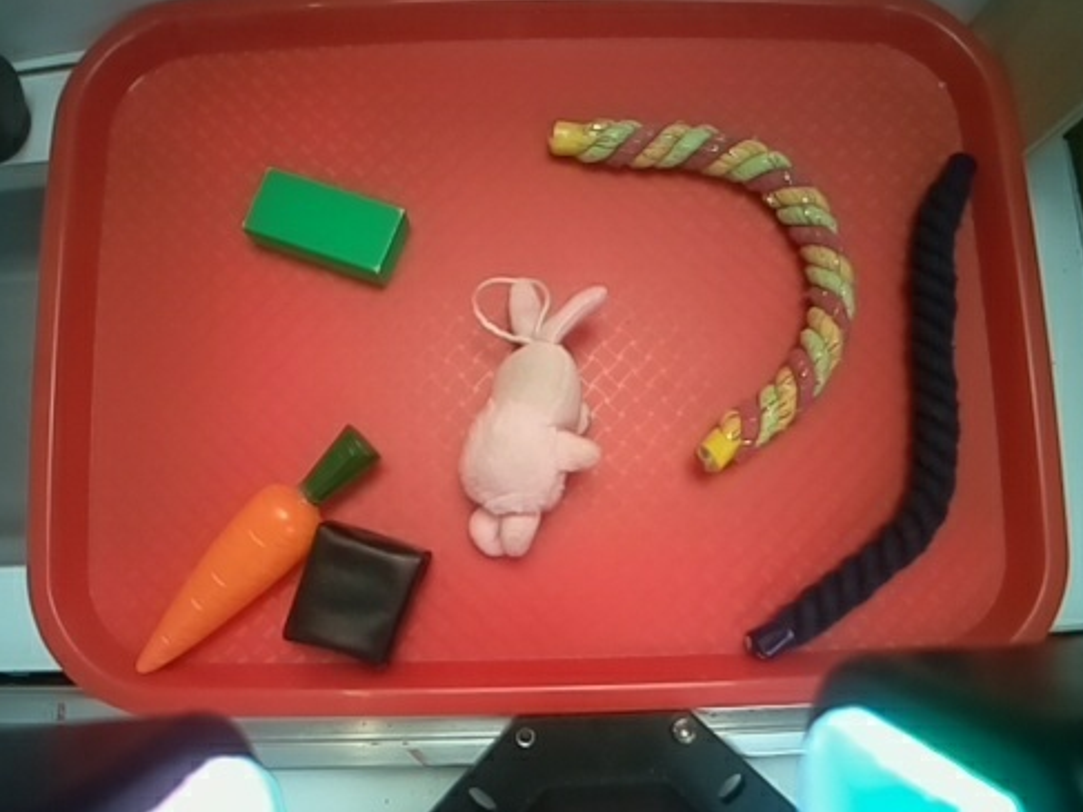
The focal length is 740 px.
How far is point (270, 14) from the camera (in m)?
0.293
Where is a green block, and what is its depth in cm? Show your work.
Location: (328, 228)
Edges: (255, 198), (399, 250)
Span in pixels = √((399 − 255)² + (250 − 198)²) = 153 px
Actual span ≈ 6.3 cm
Distance from the camera = focal length × actual span ÷ span in pixels = 740 × 6.3 ÷ 153 = 30.5 cm
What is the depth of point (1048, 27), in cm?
26.4
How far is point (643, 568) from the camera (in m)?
0.285
